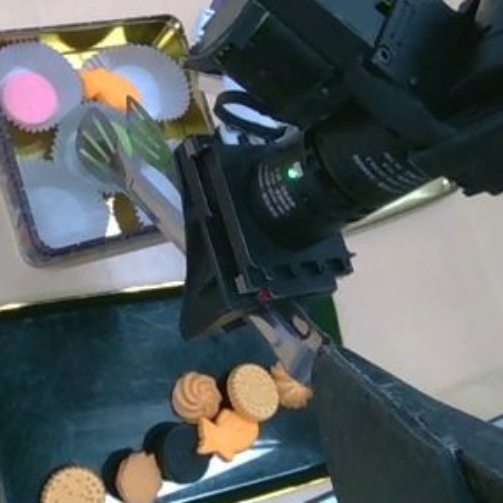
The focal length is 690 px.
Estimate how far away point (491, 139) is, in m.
0.236
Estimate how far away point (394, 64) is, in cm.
25.4
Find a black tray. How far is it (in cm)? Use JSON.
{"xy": [80, 371], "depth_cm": 52.9}
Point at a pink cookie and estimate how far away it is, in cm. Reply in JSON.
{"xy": [29, 97], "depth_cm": 54.0}
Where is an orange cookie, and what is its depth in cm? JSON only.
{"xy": [74, 489], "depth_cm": 50.0}
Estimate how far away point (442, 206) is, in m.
0.705
